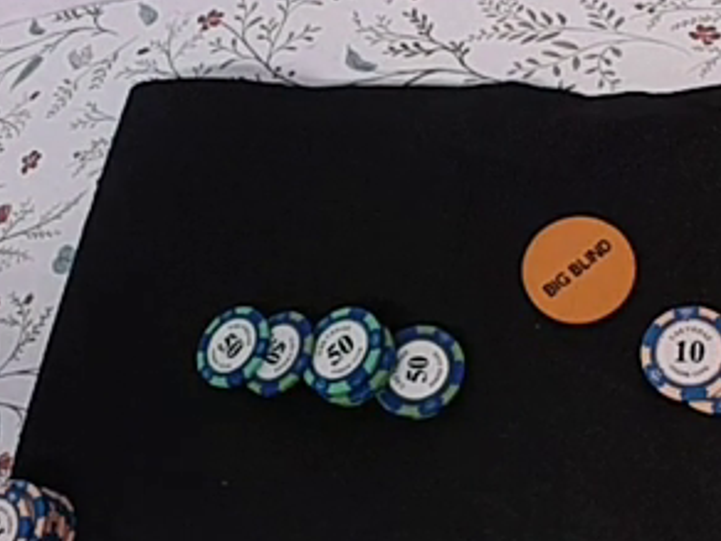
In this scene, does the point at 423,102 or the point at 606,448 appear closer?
the point at 606,448

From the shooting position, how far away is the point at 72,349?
40.8 cm

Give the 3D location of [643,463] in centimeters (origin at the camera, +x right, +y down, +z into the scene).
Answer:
(10.7, 7.2, 30.1)

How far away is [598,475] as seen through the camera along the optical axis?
30.5 cm

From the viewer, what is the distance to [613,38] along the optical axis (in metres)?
0.41

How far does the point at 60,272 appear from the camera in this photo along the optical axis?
0.45 metres

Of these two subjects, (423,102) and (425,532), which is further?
(423,102)

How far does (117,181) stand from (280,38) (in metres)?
0.13

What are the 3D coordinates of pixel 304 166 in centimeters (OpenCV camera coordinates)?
(-2.7, -5.1, 41.6)

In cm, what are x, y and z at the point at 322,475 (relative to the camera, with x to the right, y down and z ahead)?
(-1.6, 8.5, 34.1)

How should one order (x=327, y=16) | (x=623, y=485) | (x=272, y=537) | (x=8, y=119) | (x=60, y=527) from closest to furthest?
1. (x=623, y=485)
2. (x=272, y=537)
3. (x=60, y=527)
4. (x=327, y=16)
5. (x=8, y=119)

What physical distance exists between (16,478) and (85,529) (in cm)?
5.3

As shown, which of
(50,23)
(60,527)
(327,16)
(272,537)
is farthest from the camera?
(50,23)

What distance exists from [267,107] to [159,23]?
151mm

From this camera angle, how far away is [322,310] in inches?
14.88

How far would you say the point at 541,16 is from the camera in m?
0.43

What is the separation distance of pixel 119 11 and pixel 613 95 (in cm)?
34.9

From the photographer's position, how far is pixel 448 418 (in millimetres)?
337

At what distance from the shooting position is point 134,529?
1.170 feet

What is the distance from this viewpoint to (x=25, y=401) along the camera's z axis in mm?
415

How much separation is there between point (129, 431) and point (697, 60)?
0.33 m

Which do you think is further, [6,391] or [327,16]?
[327,16]

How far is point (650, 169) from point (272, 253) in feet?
0.59
